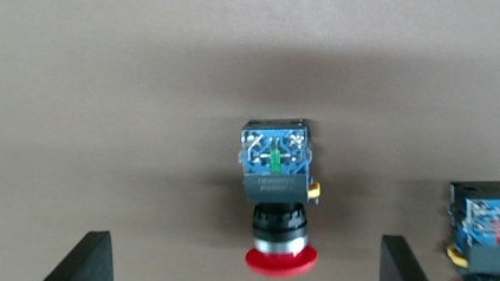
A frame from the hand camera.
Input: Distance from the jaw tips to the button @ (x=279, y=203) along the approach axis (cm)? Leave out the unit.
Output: 7.1
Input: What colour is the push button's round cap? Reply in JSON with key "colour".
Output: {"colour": "red"}
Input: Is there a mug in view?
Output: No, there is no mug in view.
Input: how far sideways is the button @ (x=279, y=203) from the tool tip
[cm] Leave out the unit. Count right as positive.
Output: 1.1
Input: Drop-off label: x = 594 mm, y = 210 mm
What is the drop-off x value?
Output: 594 mm
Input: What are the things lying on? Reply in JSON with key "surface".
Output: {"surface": "plain greyish-beige surface"}
